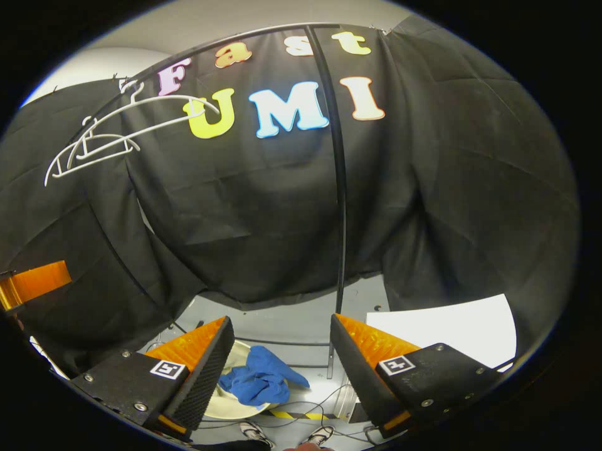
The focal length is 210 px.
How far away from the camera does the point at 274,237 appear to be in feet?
3.578

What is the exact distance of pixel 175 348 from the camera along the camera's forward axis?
78mm

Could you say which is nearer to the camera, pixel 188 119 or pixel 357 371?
pixel 357 371

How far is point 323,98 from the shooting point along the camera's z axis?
2.702ft

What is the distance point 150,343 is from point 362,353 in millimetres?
1513

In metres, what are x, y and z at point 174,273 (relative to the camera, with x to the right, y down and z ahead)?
(-0.873, 0.379, 1.165)

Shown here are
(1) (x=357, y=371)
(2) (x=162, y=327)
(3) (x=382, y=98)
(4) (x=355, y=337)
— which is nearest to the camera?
(1) (x=357, y=371)

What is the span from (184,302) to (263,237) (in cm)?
84.4

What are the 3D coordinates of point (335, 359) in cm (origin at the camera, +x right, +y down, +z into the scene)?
(20.7, 78.4, 82.4)

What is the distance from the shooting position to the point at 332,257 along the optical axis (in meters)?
1.195

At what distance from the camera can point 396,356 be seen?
2.94 inches

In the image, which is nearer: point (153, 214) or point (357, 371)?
point (357, 371)

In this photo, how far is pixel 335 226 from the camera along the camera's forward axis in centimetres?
108.7

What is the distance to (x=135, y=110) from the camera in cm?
78.1

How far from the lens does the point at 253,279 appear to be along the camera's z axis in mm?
1204

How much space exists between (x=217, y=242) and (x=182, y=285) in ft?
1.698

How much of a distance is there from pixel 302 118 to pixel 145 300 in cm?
152.1

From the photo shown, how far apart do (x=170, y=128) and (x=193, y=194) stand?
51.6cm

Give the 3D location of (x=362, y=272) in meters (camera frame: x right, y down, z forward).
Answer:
(0.445, 0.376, 1.356)

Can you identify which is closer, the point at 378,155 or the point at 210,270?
the point at 378,155

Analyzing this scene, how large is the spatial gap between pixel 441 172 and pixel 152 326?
1.949 m

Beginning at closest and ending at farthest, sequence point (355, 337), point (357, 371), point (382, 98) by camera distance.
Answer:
1. point (357, 371)
2. point (355, 337)
3. point (382, 98)

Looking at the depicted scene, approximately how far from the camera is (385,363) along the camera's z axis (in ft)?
0.213
